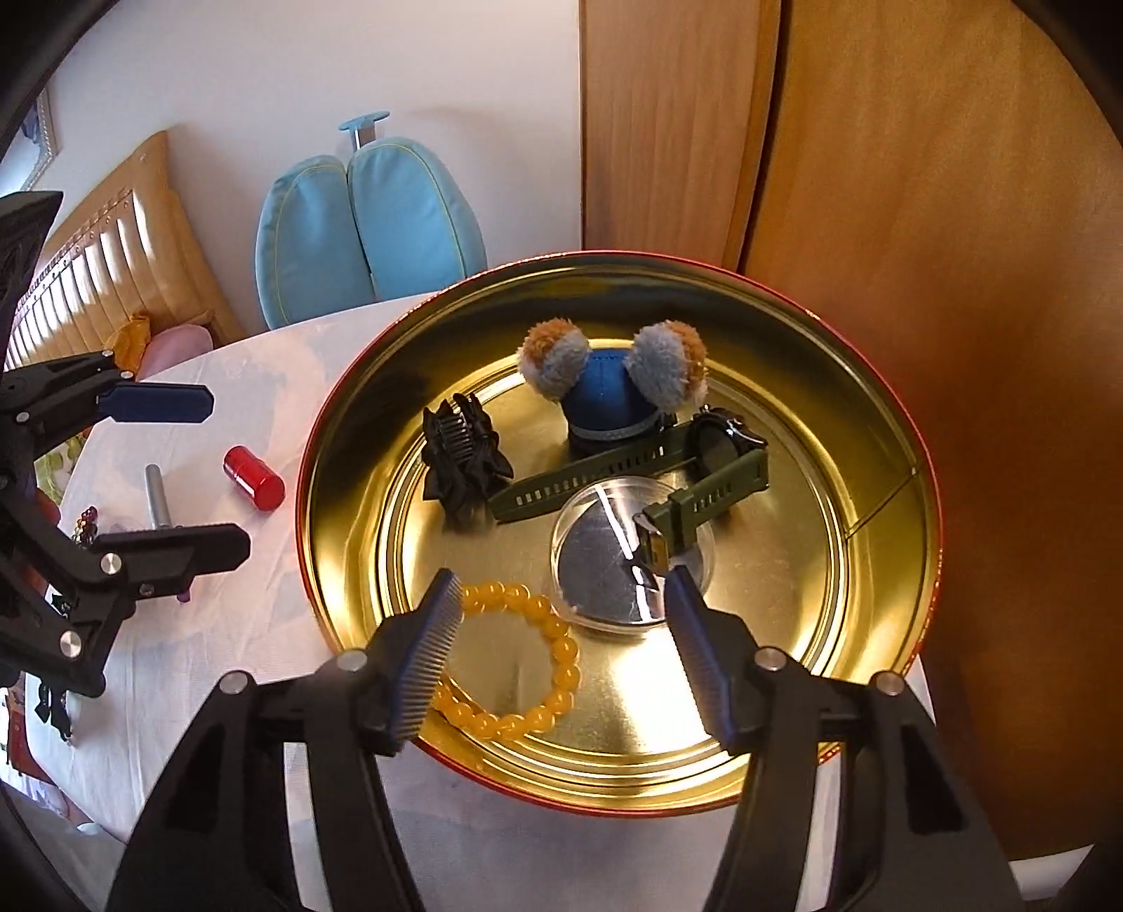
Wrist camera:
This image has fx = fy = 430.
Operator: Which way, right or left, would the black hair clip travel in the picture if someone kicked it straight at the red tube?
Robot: left
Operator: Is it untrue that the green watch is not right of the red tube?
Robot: yes
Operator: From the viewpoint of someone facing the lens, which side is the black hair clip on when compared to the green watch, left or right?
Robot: right
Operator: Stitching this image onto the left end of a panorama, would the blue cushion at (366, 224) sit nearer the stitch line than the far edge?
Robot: no
